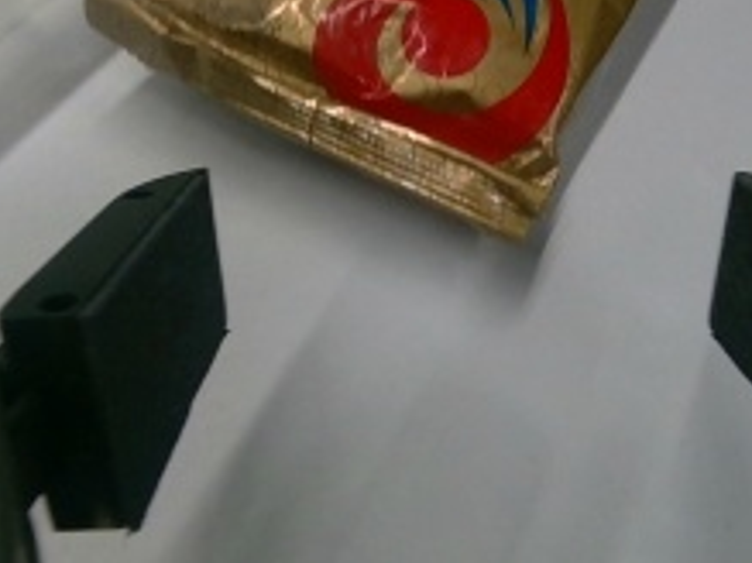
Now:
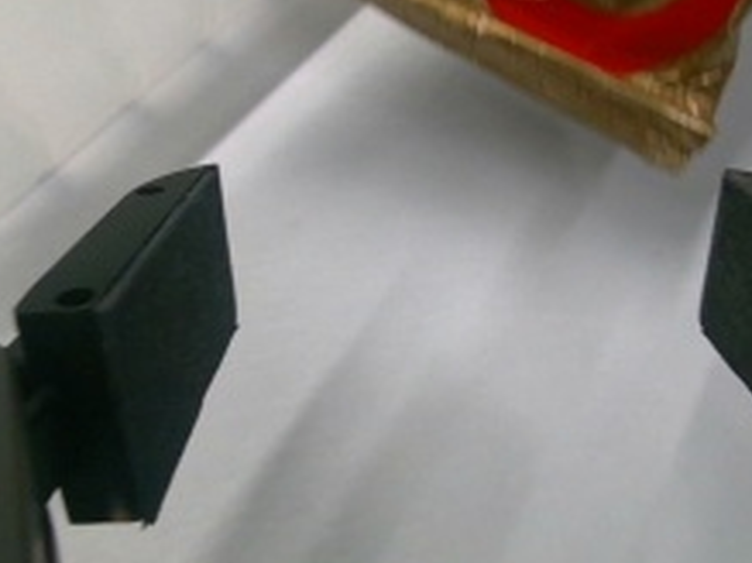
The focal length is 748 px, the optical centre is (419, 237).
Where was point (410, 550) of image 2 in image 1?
[300, 440]
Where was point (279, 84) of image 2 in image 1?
hidden
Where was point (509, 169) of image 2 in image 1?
hidden
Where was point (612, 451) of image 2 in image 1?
[496, 343]
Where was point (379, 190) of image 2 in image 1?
hidden
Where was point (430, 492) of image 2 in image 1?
[320, 386]
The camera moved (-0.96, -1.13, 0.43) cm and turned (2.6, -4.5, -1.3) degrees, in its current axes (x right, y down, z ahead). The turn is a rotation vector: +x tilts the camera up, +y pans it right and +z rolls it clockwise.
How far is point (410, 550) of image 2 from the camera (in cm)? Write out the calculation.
Same point in image 1: (300, 440)
Lens distortion: small
With the camera's turn undone = (300, 440) rotated by (-2.6, 4.5, 1.3) degrees = (353, 473)
Disparity in y = 473 − 550 = -77 px
Pixels from centre = 473 − 237 = 236 px
Depth = (focal length × move down − pixels from centre × move ahead) ÷ disparity = (748 × (-1.13) − 236 × 0.43) ÷ (-77) = (-845.24 − 101.48) ÷ (-77) = -946.72 ÷ (-77) = 12.3 cm
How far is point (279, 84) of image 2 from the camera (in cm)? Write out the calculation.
Same point in image 1: hidden, so can't triangulate
Depth by eye ≈ 17.9 cm
